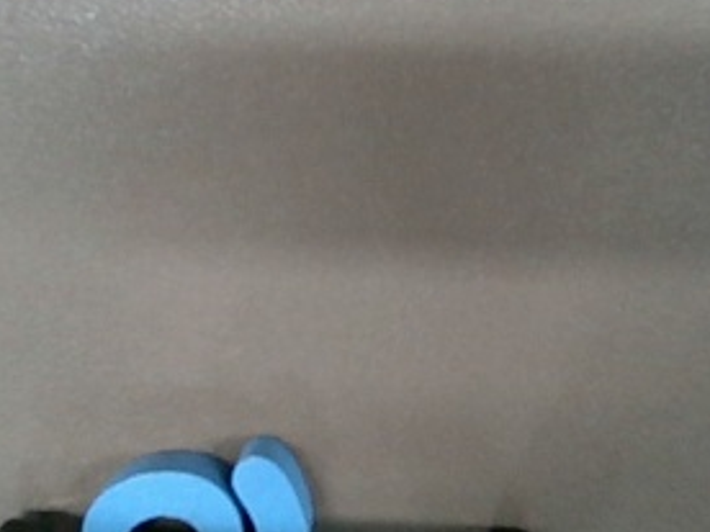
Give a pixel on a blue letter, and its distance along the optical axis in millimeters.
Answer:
[201,528], 145 millimeters

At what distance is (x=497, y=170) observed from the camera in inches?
5.50

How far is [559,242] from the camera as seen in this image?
0.465 ft

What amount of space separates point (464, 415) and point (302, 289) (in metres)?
0.030

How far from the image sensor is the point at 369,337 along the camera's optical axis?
0.145 m

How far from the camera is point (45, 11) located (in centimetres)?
13.6

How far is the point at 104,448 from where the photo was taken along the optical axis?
0.150m

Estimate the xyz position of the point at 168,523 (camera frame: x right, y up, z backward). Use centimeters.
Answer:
(-2.8, -3.9, -15.2)

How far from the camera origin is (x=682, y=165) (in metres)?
0.139

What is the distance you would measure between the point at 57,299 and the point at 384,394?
0.163ft

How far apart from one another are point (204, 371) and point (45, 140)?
41 mm

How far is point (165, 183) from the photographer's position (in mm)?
141

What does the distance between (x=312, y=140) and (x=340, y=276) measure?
2.0 centimetres

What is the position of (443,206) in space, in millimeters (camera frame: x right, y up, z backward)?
(12, 8, -141)

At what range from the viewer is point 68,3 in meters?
0.136
